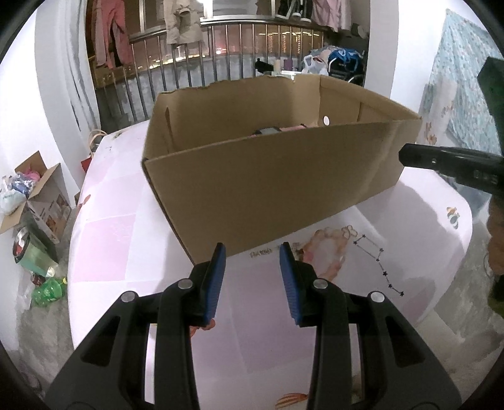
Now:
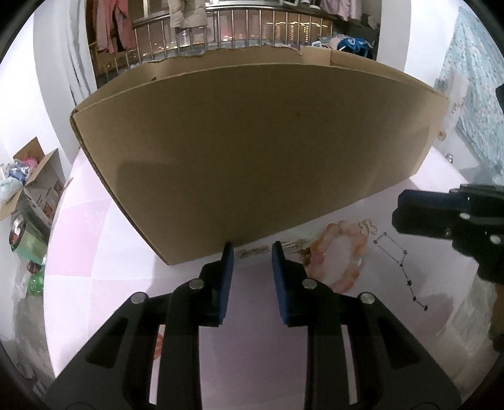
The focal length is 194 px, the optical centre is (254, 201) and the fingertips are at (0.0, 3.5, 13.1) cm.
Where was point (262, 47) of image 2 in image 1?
[258, 72]
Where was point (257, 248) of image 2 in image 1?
[263, 250]
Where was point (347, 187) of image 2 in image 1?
[332, 203]
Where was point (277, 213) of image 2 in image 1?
[277, 223]
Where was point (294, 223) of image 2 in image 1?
[291, 231]
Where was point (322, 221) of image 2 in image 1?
[312, 228]
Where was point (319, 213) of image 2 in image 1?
[310, 222]
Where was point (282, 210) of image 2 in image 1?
[280, 221]
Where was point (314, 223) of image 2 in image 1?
[305, 230]
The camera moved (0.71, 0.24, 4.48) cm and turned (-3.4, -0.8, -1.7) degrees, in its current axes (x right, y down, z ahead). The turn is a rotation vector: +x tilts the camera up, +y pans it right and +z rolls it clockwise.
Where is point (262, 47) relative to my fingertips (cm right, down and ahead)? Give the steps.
In image 1: (258, 72)
Lens distortion: too large to triangulate
Depth ≈ 19.9 cm
Right of the camera ≈ 1.1 cm
Down from the camera ≈ -20.6 cm
From the fingertips = (right, down, depth) − fingertips = (1.1, -20.6, 19.9) − (0.0, 3.5, 13.1) = (1.1, -24.1, 6.8) cm
Between the fingers? no
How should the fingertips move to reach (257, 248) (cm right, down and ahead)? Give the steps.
In image 1: (263, 250)
Lens distortion: small
Without the rotation = (263, 250) rotated by (3.4, 0.8, 1.7) degrees = (264, 238)
Shift in y = 238 − 248 = -10 px
Pixels from centre = 238 − 201 = 37 px
Depth = (focal length × move down − pixels from centre × move ahead) / shift = (194 × 0.24 − 37 × 4.48) / (-10) = (46.56 − 165.76) / (-10) = -119.2 / (-10) = 11.9 cm
Right of the camera = (x − centre x) × depth / focal length = (257 − 254) × 11.9 / 194 = 0.2 cm
Down from the camera = (y − centre y) × depth / focal length = (248 − 201) × 11.9 / 194 = 2.9 cm
From the fingertips = (right, down, depth) − fingertips = (0.2, 2.9, 11.9) − (0.0, 3.5, 13.1) = (0.2, -0.6, -1.2) cm
Between the fingers? yes
